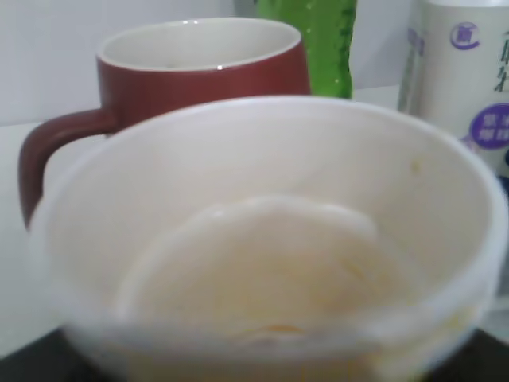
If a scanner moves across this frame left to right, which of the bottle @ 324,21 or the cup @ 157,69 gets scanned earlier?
the cup
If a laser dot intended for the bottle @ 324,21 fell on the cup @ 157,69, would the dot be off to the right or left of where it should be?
left
